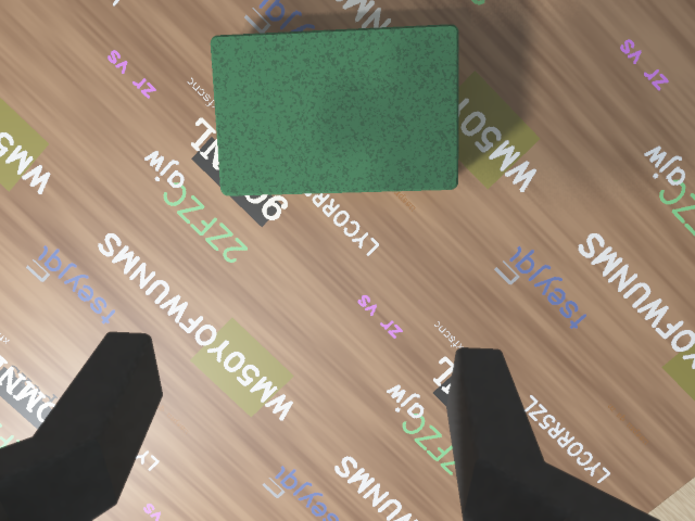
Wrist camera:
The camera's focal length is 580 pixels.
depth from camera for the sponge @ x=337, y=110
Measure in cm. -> Around 24.0 cm.
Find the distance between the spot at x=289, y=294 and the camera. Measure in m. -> Around 0.291 m.
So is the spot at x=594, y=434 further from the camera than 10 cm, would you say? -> Yes.
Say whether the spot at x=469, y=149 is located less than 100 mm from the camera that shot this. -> No.
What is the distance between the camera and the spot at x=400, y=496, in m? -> Around 0.307 m.
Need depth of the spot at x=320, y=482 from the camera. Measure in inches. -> Around 12.1 in.
